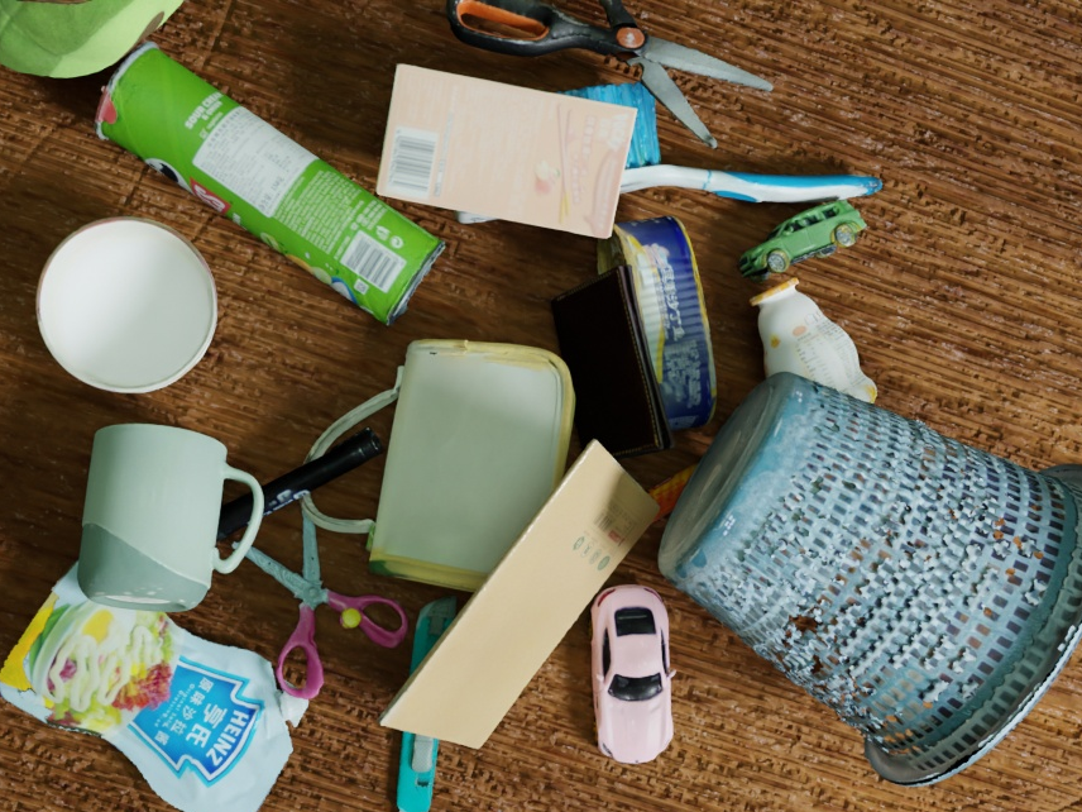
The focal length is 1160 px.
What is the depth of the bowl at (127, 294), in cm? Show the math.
Opposite edges: (36, 306), (218, 306)
Actual size across the view ~ 12.0 cm
Apparent size = 218 - 36 = 182 px
Distance from the camera = focal length * actual size / apparent size = 1160 * 12.0 / 182 = 76.5 cm
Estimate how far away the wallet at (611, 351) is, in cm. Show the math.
Opposite edges: (586, 282), (630, 457)
Actual size across the view ~ 12.1 cm
Apparent size = sqrt((630 - 586)**2 + (457 - 282)**2) = 180 px
Distance from the camera = focal length * actual size / apparent size = 1160 * 12.1 / 180 = 78.0 cm
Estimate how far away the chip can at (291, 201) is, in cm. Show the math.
Opposite edges: (110, 77), (418, 287)
Actual size across the view ~ 24.8 cm
Apparent size = sqrt((418 - 110)**2 + (287 - 77)**2) = 373 px
Distance from the camera = focal length * actual size / apparent size = 1160 * 24.8 / 373 = 77.1 cm
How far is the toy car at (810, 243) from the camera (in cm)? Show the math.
Opposite edges: (738, 266), (860, 214)
Actual size across the view ~ 9.4 cm
Apparent size = sqrt((860 - 738)**2 + (266 - 214)**2) = 133 px
Distance from the camera = focal length * actual size / apparent size = 1160 * 9.4 / 133 = 82.0 cm
